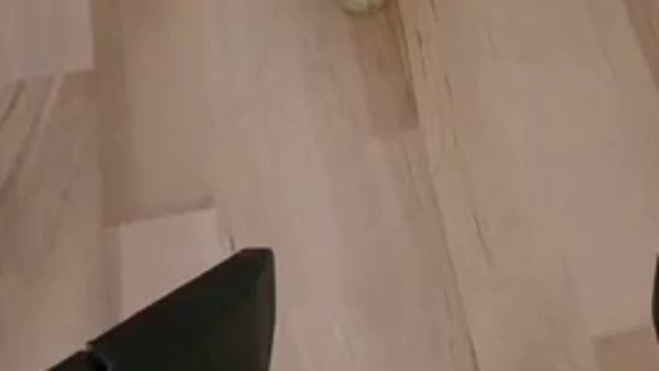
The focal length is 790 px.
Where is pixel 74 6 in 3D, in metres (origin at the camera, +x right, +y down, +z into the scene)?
(-0.120, -0.086, 0.385)

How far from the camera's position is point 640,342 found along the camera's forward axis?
1.012 ft

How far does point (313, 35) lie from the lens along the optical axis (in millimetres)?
371

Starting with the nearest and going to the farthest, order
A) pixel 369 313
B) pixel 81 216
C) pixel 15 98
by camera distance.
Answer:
pixel 369 313 < pixel 81 216 < pixel 15 98

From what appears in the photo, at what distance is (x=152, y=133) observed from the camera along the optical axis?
356mm

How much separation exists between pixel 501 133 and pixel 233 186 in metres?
0.119

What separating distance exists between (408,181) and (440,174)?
14 millimetres

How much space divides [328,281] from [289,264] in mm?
18

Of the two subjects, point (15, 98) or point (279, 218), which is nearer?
point (279, 218)

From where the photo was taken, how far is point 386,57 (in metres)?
0.364

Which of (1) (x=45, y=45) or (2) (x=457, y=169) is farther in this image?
(1) (x=45, y=45)

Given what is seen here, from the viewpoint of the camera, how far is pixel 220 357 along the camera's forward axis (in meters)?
0.084

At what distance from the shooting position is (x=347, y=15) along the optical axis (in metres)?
0.374

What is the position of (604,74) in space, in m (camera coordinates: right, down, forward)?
(0.127, -0.051, 0.355)

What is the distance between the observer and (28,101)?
1.199 ft

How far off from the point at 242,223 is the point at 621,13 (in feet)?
0.668

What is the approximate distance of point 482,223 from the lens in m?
0.331

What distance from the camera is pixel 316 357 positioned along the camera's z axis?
31.4 cm

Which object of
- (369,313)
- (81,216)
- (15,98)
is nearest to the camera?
(369,313)

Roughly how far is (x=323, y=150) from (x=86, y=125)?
10.5 centimetres

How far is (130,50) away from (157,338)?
1.026 ft

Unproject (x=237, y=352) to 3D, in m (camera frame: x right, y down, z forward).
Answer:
(-0.010, 0.018, 0.089)
